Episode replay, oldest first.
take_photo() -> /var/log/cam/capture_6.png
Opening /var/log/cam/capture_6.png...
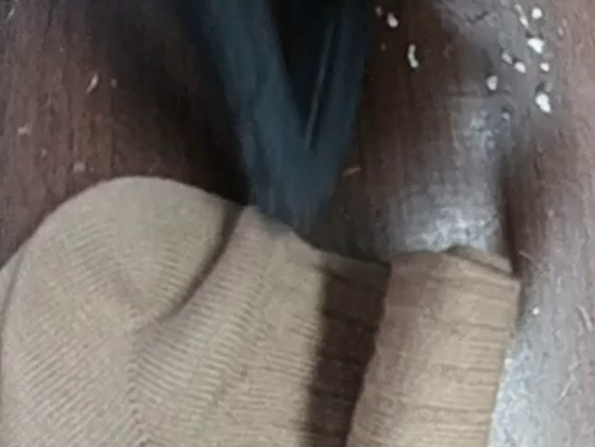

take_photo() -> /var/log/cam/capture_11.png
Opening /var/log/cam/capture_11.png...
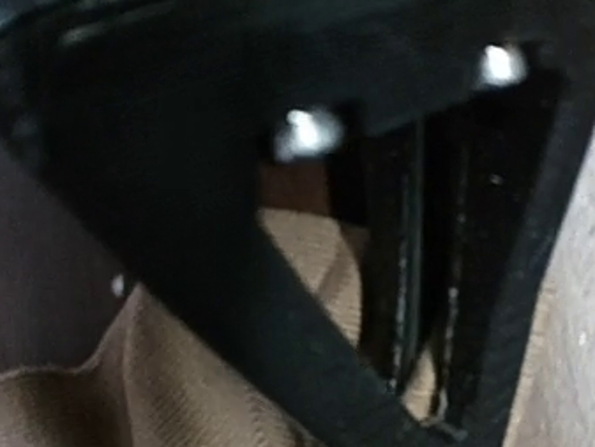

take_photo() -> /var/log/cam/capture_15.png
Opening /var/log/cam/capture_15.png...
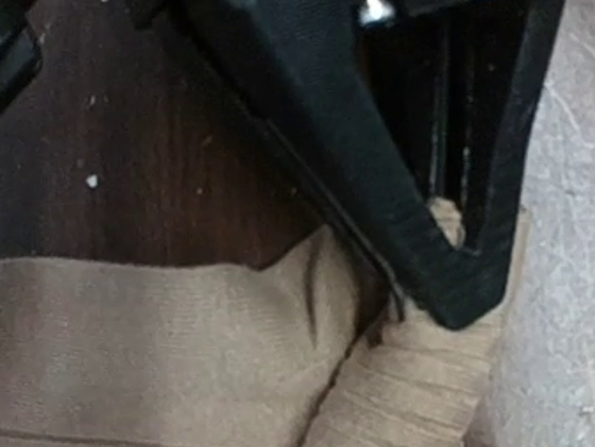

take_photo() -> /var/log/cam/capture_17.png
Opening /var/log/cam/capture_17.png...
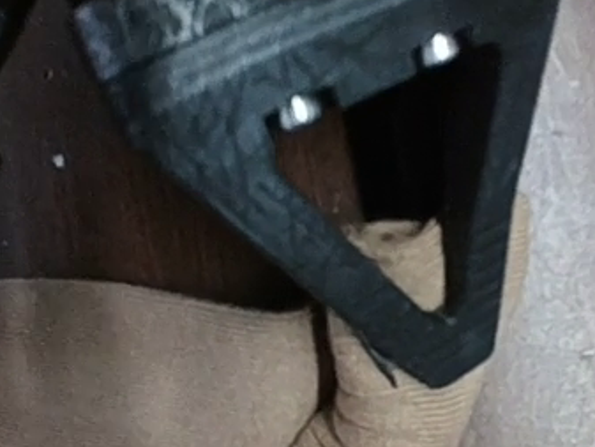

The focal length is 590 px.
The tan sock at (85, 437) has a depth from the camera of 0.13 m.
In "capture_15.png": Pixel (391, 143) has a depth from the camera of 0.09 m.
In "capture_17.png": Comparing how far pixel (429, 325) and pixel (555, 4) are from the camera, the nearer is pixel (555, 4).
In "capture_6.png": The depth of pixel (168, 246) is 0.11 m.
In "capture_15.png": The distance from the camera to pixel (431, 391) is 0.11 m.
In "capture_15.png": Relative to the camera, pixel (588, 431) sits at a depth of 0.12 m.
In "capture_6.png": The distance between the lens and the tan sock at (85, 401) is 0.10 m.
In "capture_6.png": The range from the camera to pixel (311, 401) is 0.10 m.
